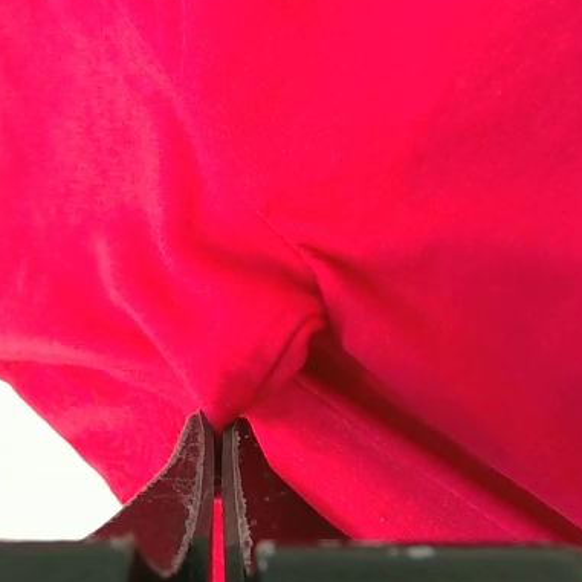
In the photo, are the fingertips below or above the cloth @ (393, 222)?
Below
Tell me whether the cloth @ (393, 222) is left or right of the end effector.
Right
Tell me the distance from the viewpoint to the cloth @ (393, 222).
Around 4.8 inches
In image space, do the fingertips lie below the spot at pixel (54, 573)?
No
